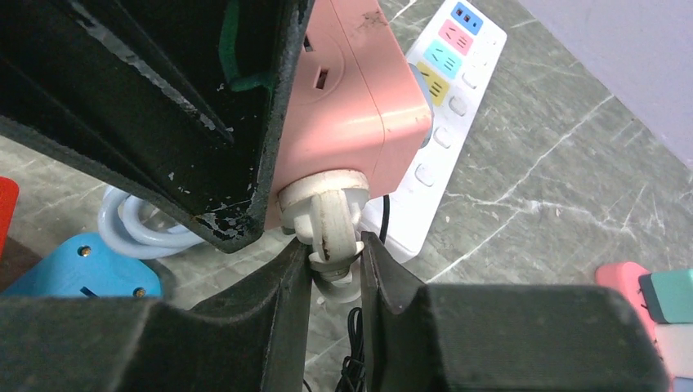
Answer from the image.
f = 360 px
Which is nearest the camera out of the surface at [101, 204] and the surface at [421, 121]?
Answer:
surface at [421, 121]
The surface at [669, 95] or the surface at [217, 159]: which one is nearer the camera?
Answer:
surface at [217, 159]
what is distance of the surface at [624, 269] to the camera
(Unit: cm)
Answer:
32.4
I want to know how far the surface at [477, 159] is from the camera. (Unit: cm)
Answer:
34.2
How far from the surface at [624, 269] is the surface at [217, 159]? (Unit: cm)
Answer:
38.0
